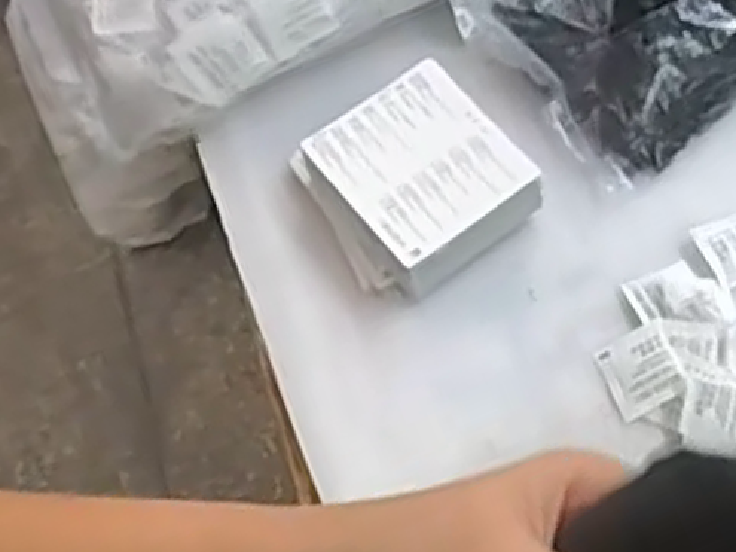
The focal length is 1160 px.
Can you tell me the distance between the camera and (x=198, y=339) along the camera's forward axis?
156.0 cm

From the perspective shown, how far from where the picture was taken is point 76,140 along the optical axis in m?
1.558

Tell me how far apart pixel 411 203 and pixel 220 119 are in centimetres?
14.5

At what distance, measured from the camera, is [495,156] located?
62.5 cm

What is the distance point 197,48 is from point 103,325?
3.166ft

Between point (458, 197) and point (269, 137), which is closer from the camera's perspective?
point (458, 197)

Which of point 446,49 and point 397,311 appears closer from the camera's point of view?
point 397,311

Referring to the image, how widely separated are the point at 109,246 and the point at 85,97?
0.933 meters

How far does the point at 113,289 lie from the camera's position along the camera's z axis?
1598 mm

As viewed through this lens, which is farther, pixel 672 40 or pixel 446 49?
pixel 446 49

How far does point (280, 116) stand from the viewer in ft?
2.318

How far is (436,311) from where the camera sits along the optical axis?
2.073 ft

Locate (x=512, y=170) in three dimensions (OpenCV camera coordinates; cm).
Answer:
(7.7, -5.6, 61.7)

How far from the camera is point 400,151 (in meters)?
0.639

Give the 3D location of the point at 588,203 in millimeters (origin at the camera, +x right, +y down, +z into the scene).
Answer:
(124, -41, 647)

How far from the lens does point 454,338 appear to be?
0.621 m

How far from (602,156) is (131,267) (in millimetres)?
1047

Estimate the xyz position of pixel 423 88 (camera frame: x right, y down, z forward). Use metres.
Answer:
(0.031, -0.104, 0.651)

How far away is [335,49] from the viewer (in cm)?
71.2

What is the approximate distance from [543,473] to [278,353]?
358 mm

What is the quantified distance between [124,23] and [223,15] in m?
0.060
